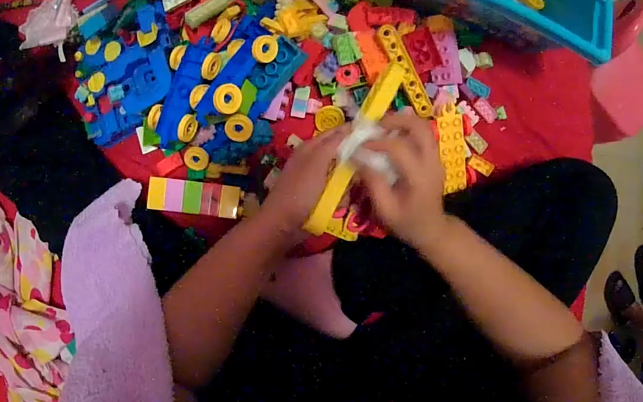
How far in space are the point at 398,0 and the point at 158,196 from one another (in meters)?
0.327

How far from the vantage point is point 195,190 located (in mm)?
355

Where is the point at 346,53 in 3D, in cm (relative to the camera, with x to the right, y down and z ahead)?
(2.3, -15.6, 36.6)

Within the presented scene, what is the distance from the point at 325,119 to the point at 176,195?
0.593ft

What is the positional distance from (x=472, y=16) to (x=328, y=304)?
369 mm

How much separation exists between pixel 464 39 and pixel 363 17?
0.451ft

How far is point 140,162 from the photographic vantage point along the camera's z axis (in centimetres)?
38.6

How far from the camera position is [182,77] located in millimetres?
341

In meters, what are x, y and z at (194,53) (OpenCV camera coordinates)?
(-0.134, -0.149, 0.339)

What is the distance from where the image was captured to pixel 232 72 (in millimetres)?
338

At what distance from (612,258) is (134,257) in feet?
5.414

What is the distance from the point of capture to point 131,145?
385mm

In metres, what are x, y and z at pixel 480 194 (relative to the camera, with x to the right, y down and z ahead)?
(0.197, -0.010, 0.425)

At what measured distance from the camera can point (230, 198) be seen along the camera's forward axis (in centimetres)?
36.2

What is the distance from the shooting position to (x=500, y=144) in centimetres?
43.1

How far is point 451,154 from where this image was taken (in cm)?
40.0

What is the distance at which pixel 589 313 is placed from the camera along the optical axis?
45.97 inches
